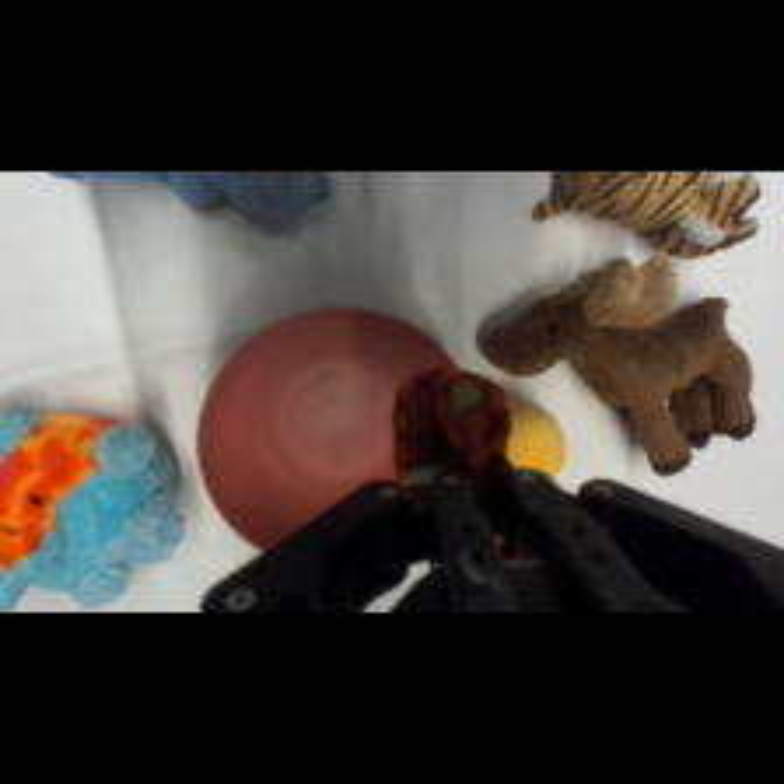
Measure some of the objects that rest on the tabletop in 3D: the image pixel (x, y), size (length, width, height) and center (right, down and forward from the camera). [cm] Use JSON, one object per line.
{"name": "brown moose plush toy", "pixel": [680, 379], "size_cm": [22.9, 12.4, 6.2], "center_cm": [19.3, -2.4, 31.9]}

